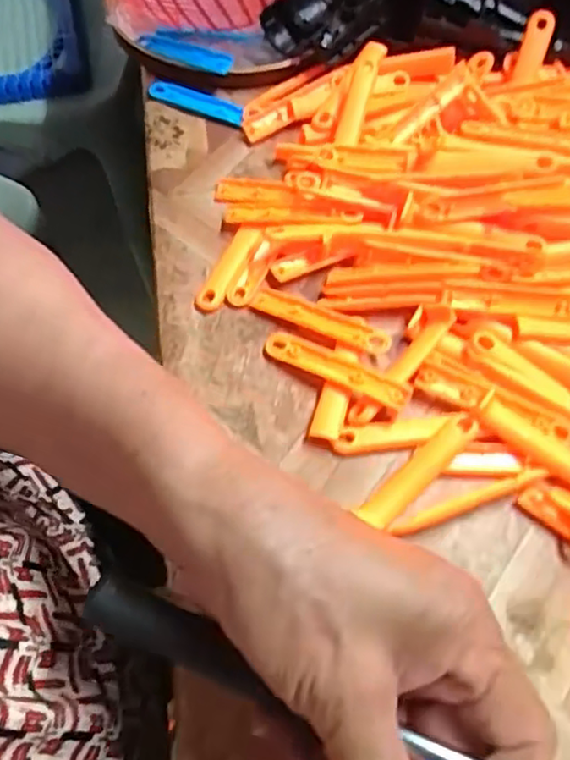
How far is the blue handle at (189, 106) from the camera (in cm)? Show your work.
Opposite edges: (148, 88), (242, 117)
True span ≈ 6.4 cm
Span in pixels = √((242 - 148)² + (117 - 88)²) = 98 px
Focal length ≈ 670 px
Depth = focal length × true span / span in pixels = 670 × 6.4 / 98 = 43.8 cm
